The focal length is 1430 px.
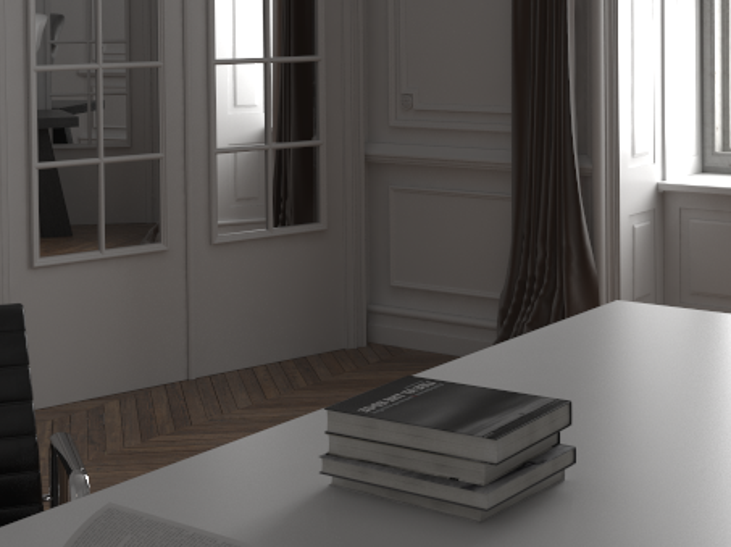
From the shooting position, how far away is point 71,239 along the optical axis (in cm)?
510

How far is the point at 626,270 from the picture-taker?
5.26 meters

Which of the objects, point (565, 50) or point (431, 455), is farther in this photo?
point (565, 50)

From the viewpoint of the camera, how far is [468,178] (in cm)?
558

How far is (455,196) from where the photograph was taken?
221 inches

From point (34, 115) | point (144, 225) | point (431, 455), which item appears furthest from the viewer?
point (144, 225)

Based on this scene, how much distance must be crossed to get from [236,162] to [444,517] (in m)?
3.77

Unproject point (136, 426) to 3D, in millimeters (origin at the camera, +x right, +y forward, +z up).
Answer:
(-747, 4896, -489)

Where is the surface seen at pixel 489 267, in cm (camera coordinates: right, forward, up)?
(48, 558, 3)

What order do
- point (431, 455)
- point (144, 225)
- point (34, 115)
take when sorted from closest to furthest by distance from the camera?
1. point (431, 455)
2. point (34, 115)
3. point (144, 225)

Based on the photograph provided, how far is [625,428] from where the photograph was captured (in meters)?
2.13

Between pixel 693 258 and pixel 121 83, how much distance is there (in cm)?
223

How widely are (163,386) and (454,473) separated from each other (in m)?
3.69

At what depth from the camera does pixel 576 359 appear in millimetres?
2535

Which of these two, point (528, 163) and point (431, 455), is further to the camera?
point (528, 163)

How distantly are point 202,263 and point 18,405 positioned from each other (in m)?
3.22

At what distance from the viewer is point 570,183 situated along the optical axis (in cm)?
516

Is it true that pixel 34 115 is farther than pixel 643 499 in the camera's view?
Yes

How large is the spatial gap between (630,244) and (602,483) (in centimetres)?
347

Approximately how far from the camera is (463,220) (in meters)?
5.62

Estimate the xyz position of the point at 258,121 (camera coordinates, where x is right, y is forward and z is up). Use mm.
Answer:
(-408, 5481, 579)

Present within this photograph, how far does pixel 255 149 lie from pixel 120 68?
64 cm

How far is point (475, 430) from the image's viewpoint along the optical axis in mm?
1777
